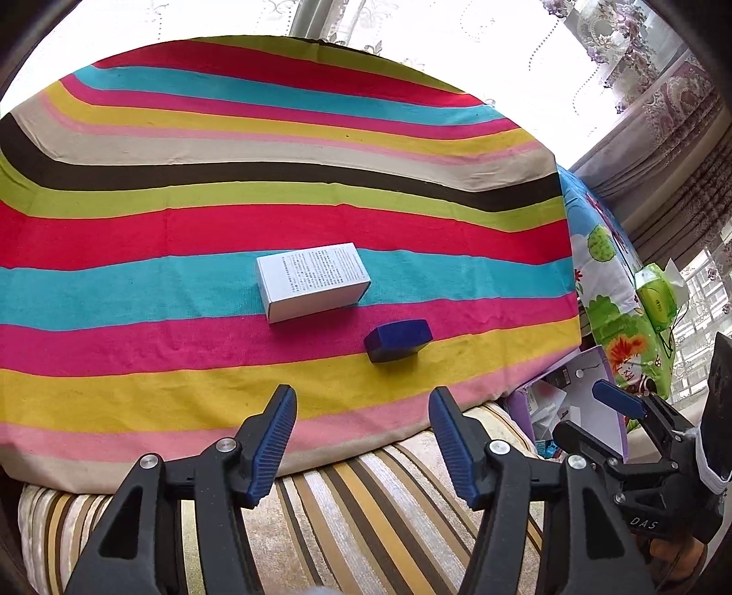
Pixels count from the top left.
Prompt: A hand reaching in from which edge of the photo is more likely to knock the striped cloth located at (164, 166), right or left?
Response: Left

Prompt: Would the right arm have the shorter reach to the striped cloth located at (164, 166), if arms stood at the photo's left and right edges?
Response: No

